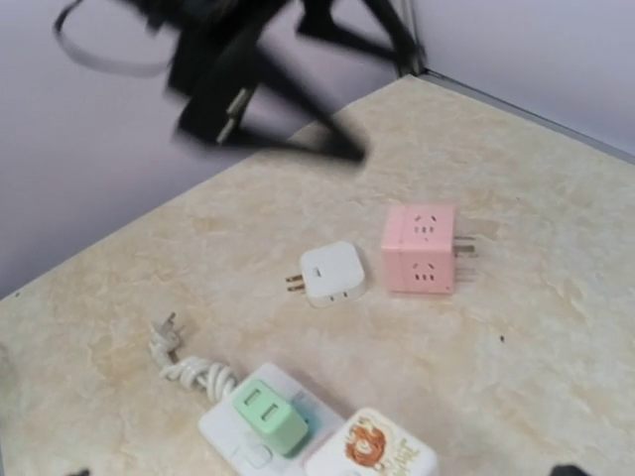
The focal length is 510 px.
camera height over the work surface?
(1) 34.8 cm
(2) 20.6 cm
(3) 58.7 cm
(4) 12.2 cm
1
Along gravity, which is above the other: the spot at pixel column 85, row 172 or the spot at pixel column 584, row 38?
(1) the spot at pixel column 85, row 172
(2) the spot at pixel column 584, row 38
2
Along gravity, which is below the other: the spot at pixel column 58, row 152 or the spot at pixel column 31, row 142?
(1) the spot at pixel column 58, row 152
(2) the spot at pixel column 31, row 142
1
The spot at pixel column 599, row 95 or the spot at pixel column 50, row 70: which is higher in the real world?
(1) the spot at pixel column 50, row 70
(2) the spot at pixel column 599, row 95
1
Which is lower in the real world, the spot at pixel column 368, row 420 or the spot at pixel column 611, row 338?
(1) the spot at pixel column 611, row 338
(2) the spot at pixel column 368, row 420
1
